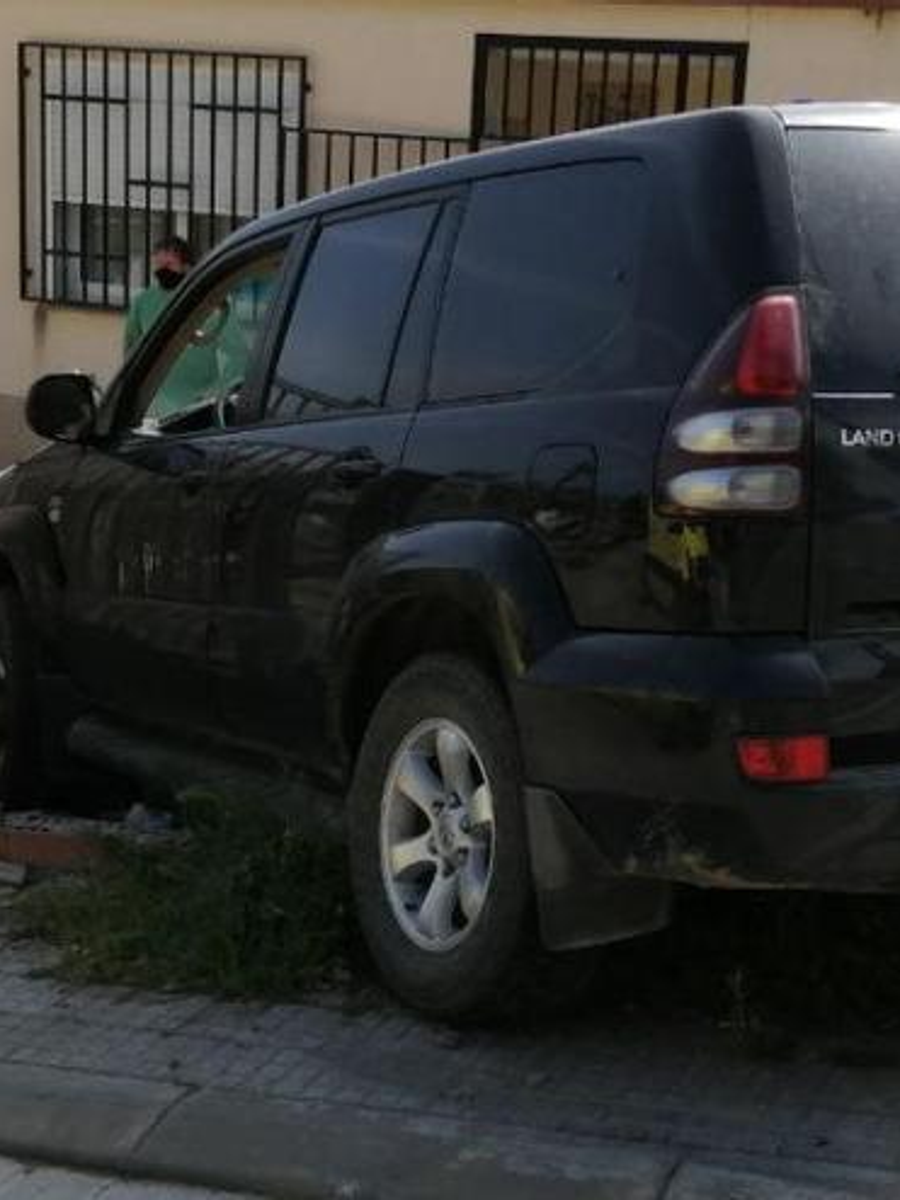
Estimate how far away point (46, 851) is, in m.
5.984
